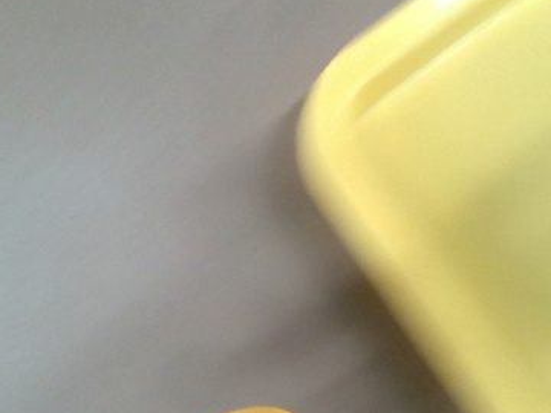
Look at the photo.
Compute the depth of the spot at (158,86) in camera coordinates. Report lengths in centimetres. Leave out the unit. 24.3
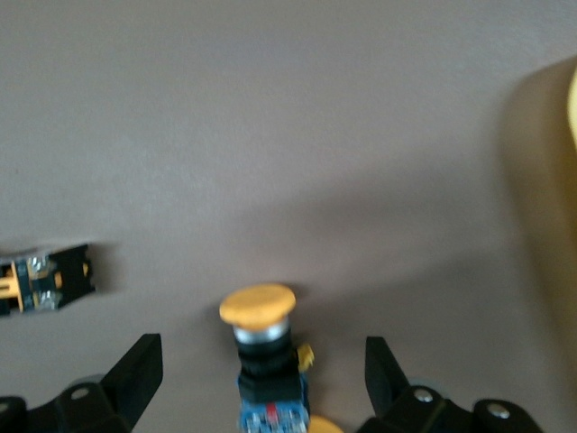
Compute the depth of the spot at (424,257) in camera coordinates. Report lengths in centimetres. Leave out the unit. 19.1
